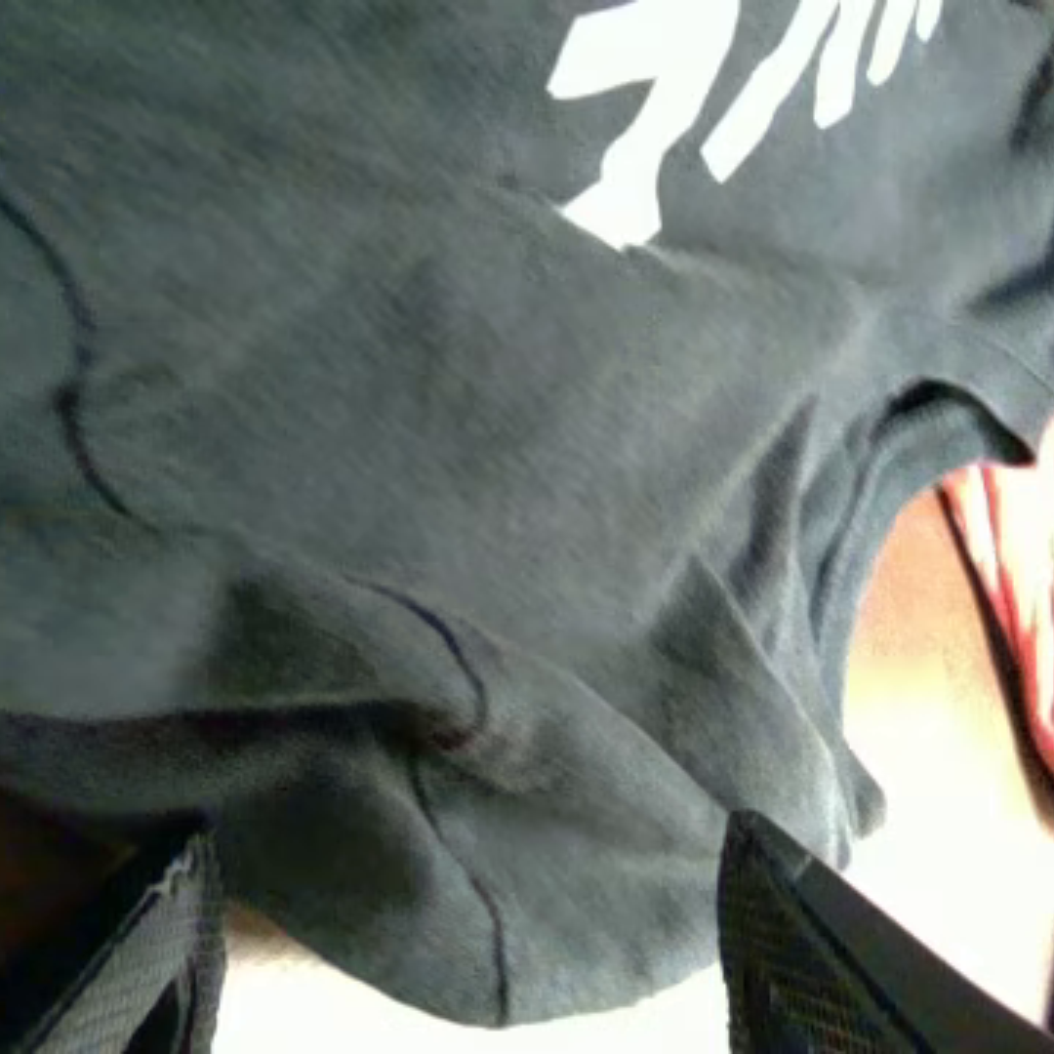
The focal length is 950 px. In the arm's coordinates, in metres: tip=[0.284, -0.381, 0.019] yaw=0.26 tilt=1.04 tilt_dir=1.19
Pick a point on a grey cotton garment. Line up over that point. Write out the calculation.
Grey cotton garment: pixel (139, 437)
Where the gripper would land: (379, 862)
Offset right in the picture: about -0.038 m
Offset up in the picture: about 0.037 m
Picture right, in the arm's axes = (cos(yaw), sin(yaw)) = (cos(0.26), sin(0.26)) = (0.966, 0.257)
Picture up, in the arm's axes = (-sin(yaw), cos(yaw)) = (-0.257, 0.966)
Move = offset right * picture right + offset up * picture up = -0.038 * (0.966, 0.257) + 0.037 * (-0.257, 0.966) = (-0.046, 0.026) m
Goal = tip + move = (0.284, -0.381) + (-0.046, 0.026) = (0.238, -0.355) m
Distance to move = sqrt((-0.046)^2 + 0.026^2) = 0.053 m
Lined up already (within 0.02 m)? 0.053 >= 0.02, so no
